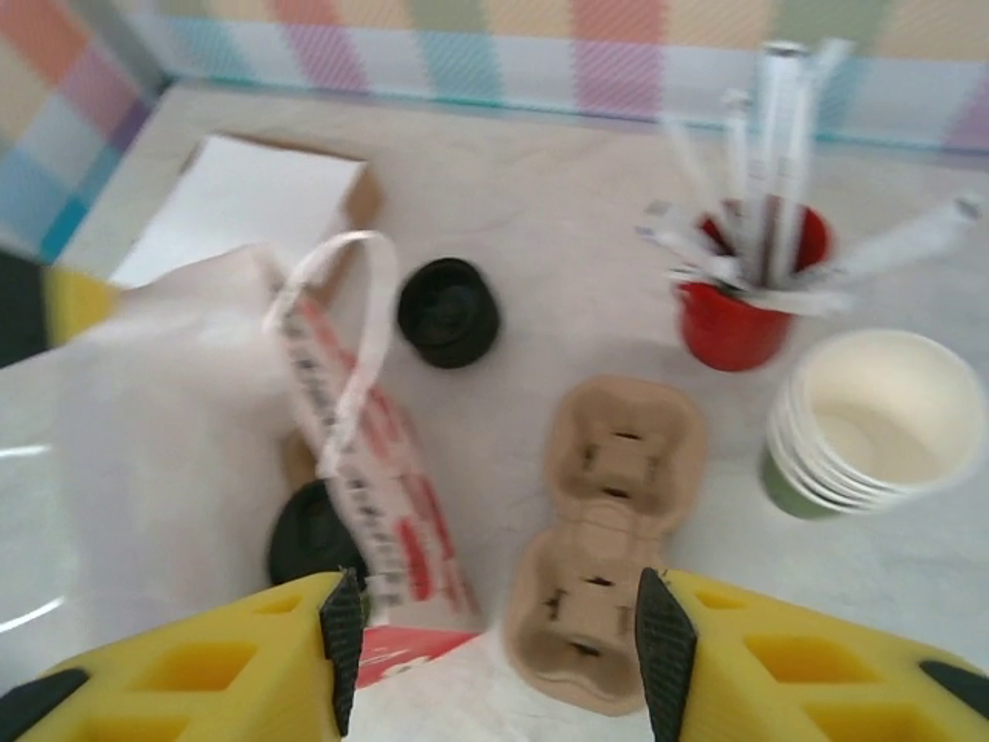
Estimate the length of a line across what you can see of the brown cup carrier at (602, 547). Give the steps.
Real span ≈ 21.1 cm
Opposite edges: (564, 700), (644, 382)
Span in pixels = √((644 - 564)² + (700 - 382)²) = 328 px
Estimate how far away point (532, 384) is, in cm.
54.2
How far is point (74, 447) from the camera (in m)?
0.30
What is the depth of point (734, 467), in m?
0.48
